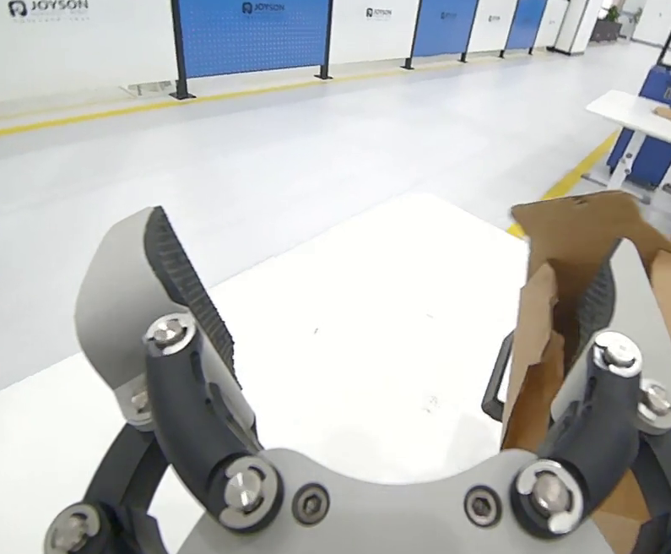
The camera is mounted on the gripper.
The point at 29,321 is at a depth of 1.39 m.
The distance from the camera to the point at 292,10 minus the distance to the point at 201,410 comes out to 3.03 m.
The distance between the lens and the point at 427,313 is 0.57 m.
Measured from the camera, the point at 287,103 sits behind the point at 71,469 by 2.77 m.
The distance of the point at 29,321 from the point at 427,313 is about 1.36 m.
